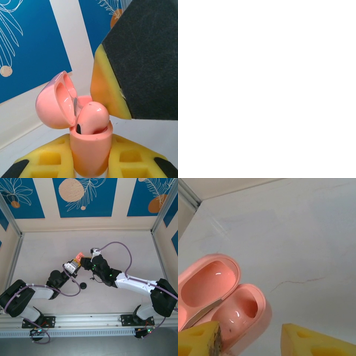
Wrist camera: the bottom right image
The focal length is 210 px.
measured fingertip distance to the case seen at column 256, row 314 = 0.01m
